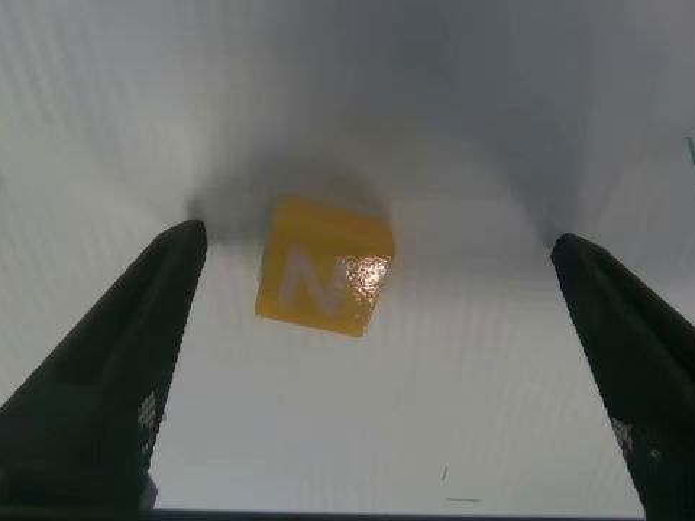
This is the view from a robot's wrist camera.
What's the z-distance of the spot at <239, 42> from the camera? (in cm) Answer in JSON.
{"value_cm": 10.3}
Measure the spot at <349, 353> to the spot at <145, 80>, straight line. (in cm) Answer in JSON.
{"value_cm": 9.4}
Distance from the spot at <620, 162> to the spot at <186, 271>? (in cm) Answer in JSON.
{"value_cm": 10.9}
depth from camera for the spot at <620, 162>
(in cm) Answer in JSON.
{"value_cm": 11.7}
i need the depth for the spot at <349, 353>
(in cm) Answer in JSON.
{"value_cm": 14.8}
Let me know the depth of the spot at <449, 47>. (in cm) Answer in JSON.
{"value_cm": 10.3}
